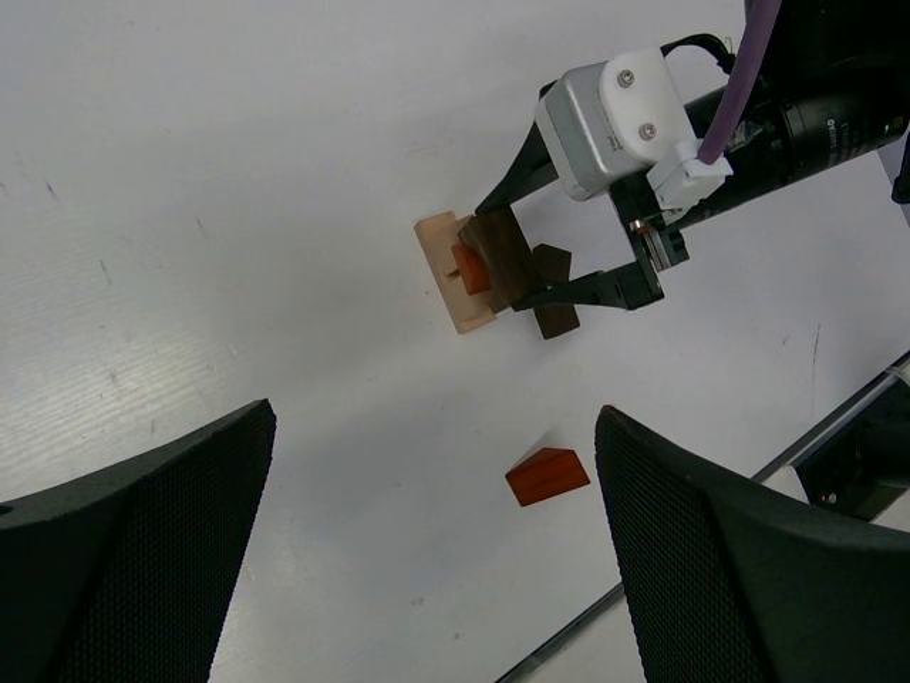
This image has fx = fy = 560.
- Side of the wedge at pixel (548, 477) with respect to the end effector: left or right? Use a full sentence.
- Aligning the TCP with the wedge at pixel (548, 477) requires a shift to the right.
- How far do the arm's fingertips sit from the tan base block at pixel (452, 285), in centimetres? Reply in plain English.
- Distance from the fingertips to the tan base block at pixel (452, 285): 27.6 cm.
- how much further forward from the fingertips to the wedge at pixel (548, 477)
I need it in centimetres. Use a full sentence.
- The remaining forward travel before the fingers are even with the wedge at pixel (548, 477) is 10.9 cm.
